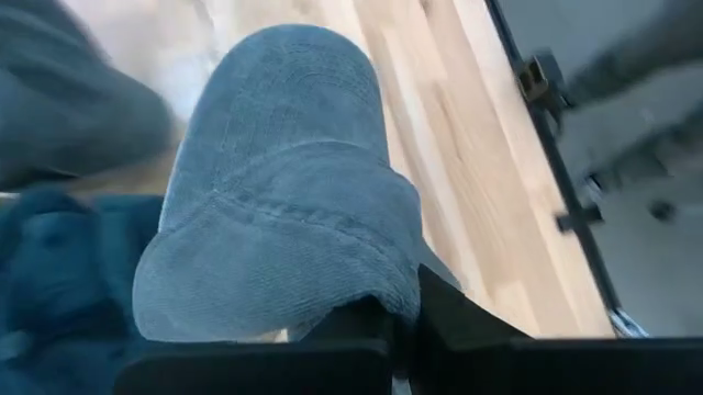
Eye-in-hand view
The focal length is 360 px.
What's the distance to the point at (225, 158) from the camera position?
11 cm.
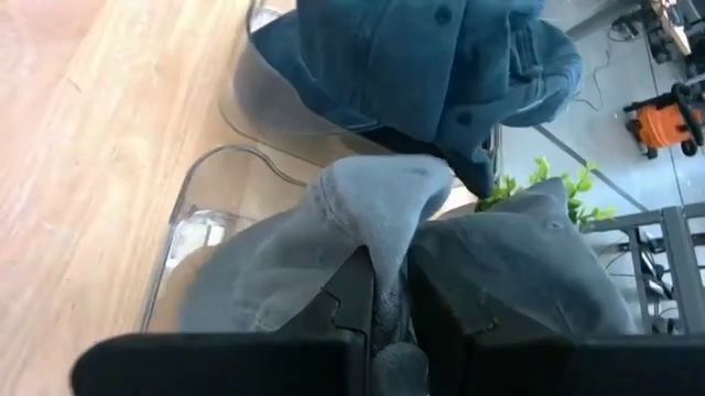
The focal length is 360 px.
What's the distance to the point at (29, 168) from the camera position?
22 cm.
